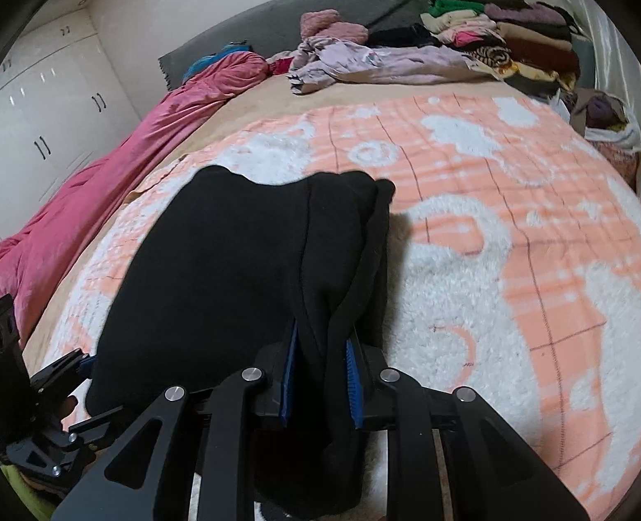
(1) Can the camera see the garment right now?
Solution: Yes.
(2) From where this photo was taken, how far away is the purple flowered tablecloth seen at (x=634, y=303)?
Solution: No purple flowered tablecloth visible.
